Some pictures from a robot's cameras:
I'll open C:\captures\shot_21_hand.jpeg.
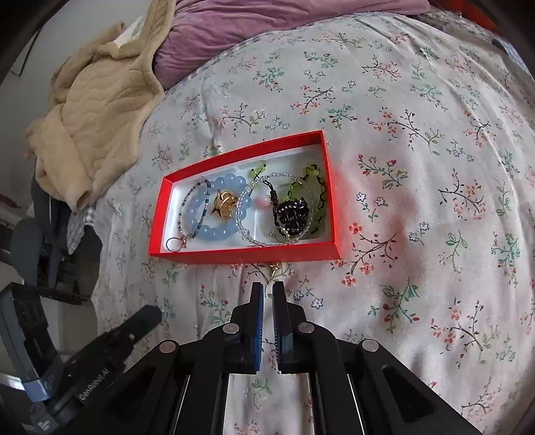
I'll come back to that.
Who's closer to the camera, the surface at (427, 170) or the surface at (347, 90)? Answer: It's the surface at (427, 170).
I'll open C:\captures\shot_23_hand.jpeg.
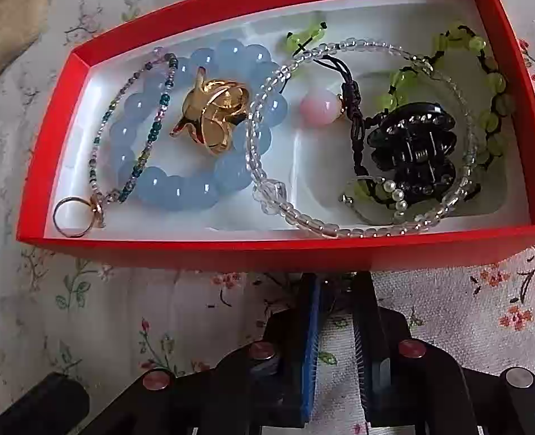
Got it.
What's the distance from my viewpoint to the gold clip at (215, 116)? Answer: 4.2 in, roughly.
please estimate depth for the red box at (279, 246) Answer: It's 3.1 in away.
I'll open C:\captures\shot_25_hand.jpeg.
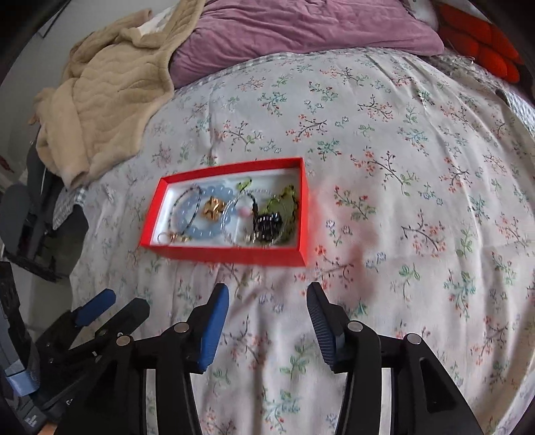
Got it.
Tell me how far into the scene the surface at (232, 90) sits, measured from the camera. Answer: About 12.2 in from the camera.
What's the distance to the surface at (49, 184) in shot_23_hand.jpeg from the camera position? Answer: The depth is 5.2 in.
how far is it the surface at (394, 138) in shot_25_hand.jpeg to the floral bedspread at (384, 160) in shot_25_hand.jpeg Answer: approx 1.9 in
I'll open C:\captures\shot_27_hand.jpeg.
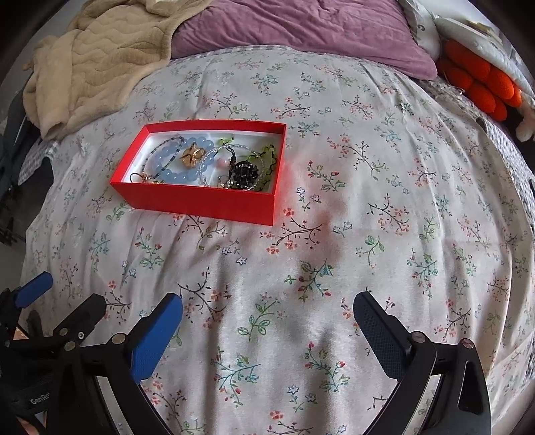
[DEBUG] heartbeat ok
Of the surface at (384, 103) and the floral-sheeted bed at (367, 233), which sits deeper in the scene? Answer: The surface at (384, 103) sits farther back.
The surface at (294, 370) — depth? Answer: 5.9 in, roughly.
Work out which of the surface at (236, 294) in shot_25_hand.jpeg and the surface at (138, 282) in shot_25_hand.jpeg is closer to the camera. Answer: I'd say the surface at (236, 294) in shot_25_hand.jpeg.
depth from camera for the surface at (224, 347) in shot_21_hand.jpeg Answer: Roughly 2.7 in.
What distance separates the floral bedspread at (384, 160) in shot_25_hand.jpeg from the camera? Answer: I'd estimate 8.2 in.
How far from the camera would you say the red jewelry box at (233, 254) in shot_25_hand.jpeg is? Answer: About 7.4 in.
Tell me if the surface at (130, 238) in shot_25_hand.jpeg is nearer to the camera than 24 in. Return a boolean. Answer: true
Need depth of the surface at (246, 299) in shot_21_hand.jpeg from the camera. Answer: Estimated at 7.5 in.
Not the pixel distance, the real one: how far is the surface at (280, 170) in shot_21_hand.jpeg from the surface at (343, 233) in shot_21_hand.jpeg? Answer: The distance is about 3.0 in.
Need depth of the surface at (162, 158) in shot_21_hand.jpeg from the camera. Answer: Looks like 12.7 in.
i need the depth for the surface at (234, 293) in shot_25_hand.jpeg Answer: Approximately 8.3 in.
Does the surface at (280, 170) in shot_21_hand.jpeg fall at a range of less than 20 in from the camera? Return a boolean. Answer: true
